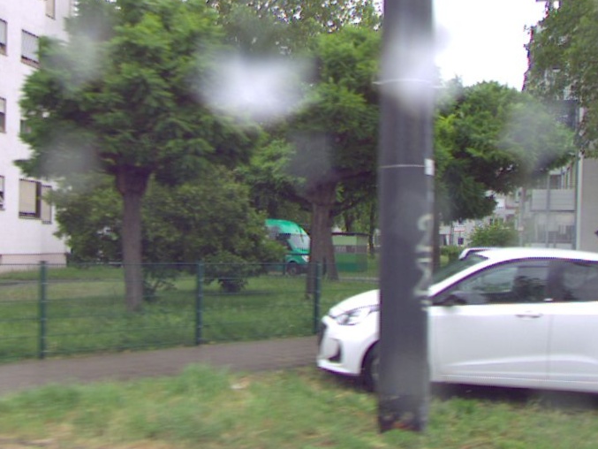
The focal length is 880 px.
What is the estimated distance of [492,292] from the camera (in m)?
8.91

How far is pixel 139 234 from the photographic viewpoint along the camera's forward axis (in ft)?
43.9

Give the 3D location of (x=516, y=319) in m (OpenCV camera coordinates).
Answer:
(2.02, 0.88, 8.82)

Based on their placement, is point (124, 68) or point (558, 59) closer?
point (124, 68)

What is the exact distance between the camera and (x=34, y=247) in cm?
3299

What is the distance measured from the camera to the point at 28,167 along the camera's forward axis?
13101 millimetres

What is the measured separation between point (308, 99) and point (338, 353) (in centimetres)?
632

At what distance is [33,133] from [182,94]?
2279mm

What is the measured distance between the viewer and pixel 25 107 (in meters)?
13.0

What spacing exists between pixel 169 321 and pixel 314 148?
4.85 metres

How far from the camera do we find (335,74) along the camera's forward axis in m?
14.8

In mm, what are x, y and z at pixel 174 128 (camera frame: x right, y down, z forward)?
(-1689, -1246, 11736)

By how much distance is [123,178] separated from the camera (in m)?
13.3

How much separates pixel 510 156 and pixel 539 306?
1067 cm

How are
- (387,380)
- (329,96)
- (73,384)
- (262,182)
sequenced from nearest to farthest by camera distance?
(387,380)
(73,384)
(329,96)
(262,182)

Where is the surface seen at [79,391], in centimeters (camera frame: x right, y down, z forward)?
(-176, 129, 684)

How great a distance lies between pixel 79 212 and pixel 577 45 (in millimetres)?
24004

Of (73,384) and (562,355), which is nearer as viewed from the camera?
(73,384)

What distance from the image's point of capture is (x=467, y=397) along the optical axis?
7.88 m

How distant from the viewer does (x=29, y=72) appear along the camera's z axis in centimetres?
1139

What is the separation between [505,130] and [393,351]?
12.3 m

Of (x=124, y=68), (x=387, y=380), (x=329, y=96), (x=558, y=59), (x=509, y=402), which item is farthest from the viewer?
(x=558, y=59)

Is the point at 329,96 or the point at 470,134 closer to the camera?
the point at 329,96
